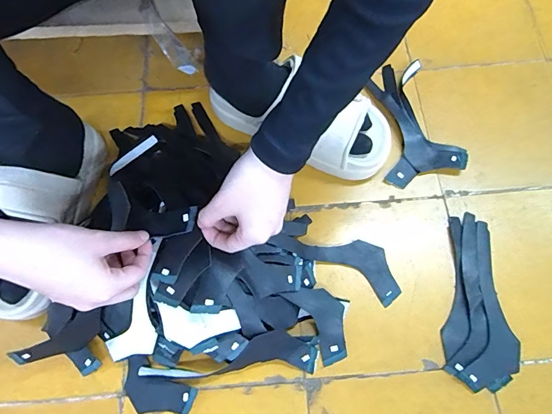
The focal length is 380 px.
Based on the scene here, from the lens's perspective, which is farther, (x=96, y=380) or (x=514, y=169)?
(x=514, y=169)

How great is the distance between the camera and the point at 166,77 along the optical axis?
0.566 m

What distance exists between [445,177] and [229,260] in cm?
30.0

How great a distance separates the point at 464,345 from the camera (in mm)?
419

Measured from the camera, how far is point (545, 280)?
442 mm

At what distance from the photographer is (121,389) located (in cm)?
41.8

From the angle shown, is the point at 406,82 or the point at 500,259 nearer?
the point at 500,259

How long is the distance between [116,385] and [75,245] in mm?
198

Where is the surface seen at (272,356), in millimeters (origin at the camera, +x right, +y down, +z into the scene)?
(-4, 161, 409)

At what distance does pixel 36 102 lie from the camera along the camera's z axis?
0.364m

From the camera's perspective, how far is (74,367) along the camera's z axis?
1.393ft

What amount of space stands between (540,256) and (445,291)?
0.125 m

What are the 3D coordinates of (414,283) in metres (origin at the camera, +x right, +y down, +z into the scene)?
(0.163, 0.090, 0.447)

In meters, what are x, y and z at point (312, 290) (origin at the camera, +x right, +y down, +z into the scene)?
(0.042, 0.097, 0.438)

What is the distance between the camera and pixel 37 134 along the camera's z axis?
1.181 ft

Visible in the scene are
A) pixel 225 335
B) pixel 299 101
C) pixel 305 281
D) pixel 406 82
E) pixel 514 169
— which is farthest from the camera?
pixel 406 82

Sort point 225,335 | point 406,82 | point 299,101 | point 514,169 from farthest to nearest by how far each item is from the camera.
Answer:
point 406,82, point 514,169, point 225,335, point 299,101

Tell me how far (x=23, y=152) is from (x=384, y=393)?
0.436 metres

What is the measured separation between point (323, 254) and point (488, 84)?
33.9 cm

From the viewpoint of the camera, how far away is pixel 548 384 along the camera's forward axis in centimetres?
40.3

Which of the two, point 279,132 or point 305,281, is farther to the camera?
point 305,281

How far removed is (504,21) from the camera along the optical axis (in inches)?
22.81

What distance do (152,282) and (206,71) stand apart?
10.62 inches
